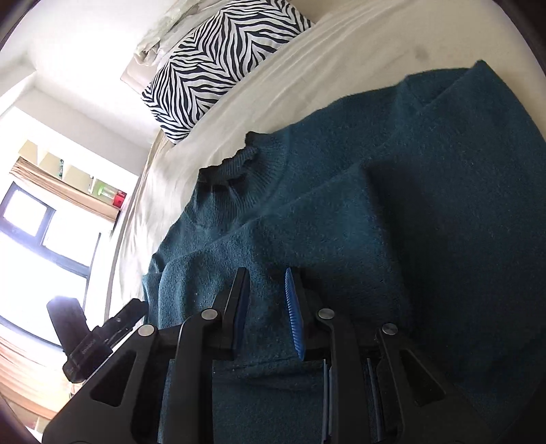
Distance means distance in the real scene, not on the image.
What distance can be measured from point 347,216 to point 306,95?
0.19 m

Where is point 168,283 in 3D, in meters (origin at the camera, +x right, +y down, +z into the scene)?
(-0.121, 0.076, 0.223)

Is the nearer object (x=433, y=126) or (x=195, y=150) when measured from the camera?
(x=433, y=126)

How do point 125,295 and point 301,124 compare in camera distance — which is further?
point 125,295

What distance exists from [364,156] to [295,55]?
1.036 ft

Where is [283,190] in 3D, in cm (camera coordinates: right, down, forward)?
(1.1, -2.5, 17.8)

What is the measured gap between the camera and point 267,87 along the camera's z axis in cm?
32.0

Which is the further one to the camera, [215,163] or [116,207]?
[116,207]

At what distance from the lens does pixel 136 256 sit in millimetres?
431

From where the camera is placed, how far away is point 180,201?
12.69 inches

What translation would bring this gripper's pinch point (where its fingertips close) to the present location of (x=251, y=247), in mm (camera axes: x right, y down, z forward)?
(-14, -16, 24)

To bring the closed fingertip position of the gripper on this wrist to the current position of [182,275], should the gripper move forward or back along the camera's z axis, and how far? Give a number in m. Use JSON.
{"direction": "forward", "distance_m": 0.078}

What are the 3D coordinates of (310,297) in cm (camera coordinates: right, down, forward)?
(1.8, 3.5, 8.9)

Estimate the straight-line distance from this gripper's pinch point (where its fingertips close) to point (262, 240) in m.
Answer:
0.03

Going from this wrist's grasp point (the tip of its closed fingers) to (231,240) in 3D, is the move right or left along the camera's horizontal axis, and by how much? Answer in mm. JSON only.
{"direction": "left", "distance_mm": 33}

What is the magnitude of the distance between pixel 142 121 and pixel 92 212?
1405 mm

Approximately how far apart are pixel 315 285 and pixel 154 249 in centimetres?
33.2

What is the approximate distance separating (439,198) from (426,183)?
0.01 meters

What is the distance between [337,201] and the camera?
12.3cm

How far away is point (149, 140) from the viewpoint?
7.209ft

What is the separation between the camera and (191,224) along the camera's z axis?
0.26 meters

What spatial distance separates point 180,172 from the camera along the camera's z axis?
40.9 centimetres

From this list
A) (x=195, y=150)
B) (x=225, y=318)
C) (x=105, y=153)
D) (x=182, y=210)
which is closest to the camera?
(x=225, y=318)

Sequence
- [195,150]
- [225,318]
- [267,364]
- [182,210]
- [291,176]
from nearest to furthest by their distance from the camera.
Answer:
[225,318] → [267,364] → [291,176] → [182,210] → [195,150]

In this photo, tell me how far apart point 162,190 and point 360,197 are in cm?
47.1

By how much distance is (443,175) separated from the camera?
3.27 inches

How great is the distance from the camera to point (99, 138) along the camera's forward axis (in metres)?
1.76
